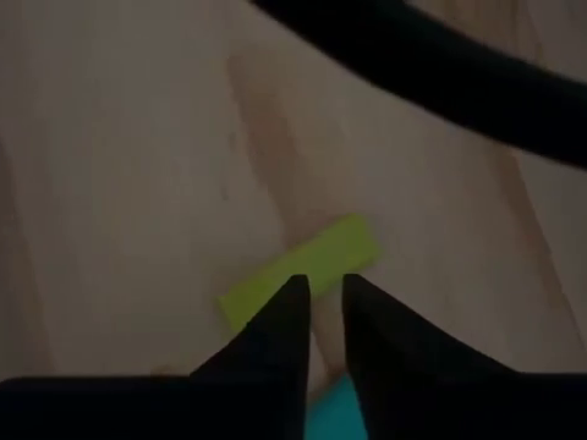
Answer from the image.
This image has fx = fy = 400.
Prompt: I'd like the distance from the camera to pixel <153, 336>.
Response: 7.0 inches, roughly.

Prompt: Does the cyan block near <330, 410> sit beyond the 11 inches mark from the camera? Write 1 for yes and 0 for no.
Response: 0

Prompt: Estimate depth: pixel <154, 158>.
Response: 7.5 inches from the camera.

Prompt: Say the depth of pixel <410, 201>.
Response: Somewhere near 8.1 inches.

Prompt: Depth reading at pixel <142, 177>?
Response: Estimated at 7.4 inches.

Prompt: Pixel <146, 80> — depth?
Response: I'd say 7.7 inches.

Prompt: For this image, determine the depth of pixel <223, 284>.
Response: It's about 7.3 inches away.

